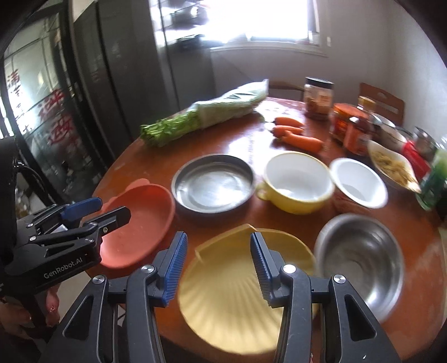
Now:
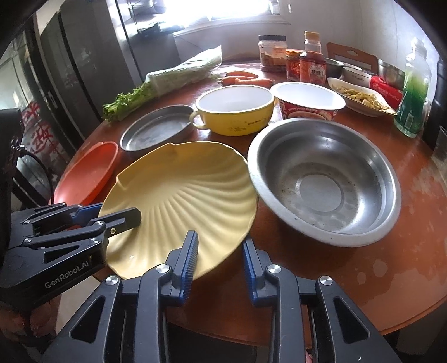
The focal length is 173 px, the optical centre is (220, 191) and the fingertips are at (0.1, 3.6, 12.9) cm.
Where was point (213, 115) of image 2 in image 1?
[282, 196]
